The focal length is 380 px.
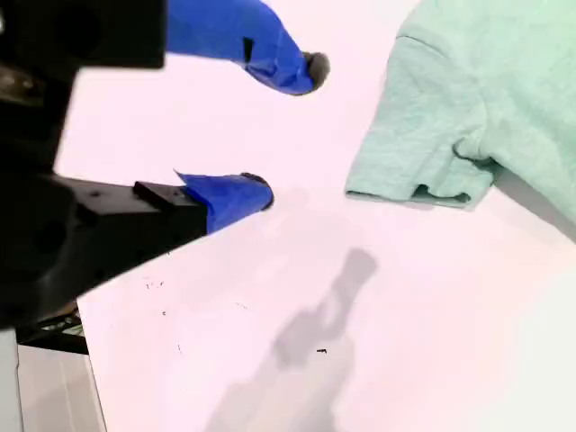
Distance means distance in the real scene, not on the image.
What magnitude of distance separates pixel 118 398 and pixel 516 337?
222 millimetres

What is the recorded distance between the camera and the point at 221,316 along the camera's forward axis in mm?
209

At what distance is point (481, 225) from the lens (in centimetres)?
15.0

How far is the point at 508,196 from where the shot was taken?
146 millimetres

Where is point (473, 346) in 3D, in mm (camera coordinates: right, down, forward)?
(57, 53, 136)

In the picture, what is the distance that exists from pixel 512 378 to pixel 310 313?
83mm

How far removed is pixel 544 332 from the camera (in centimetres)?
12.6

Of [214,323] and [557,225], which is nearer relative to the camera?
[557,225]

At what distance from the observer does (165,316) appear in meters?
0.237

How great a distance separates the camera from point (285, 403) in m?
0.167

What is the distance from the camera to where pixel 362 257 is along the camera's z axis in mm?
176

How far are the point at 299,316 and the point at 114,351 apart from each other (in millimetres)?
147

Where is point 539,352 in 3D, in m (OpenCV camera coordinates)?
(0.073, 0.050, 0.125)

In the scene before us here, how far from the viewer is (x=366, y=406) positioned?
0.149 metres

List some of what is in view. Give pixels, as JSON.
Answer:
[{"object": "flat sleeve", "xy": [422, 143]}]

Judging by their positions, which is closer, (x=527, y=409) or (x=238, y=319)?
(x=527, y=409)

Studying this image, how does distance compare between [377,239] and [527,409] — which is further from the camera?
[377,239]

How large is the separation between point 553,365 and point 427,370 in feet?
0.128
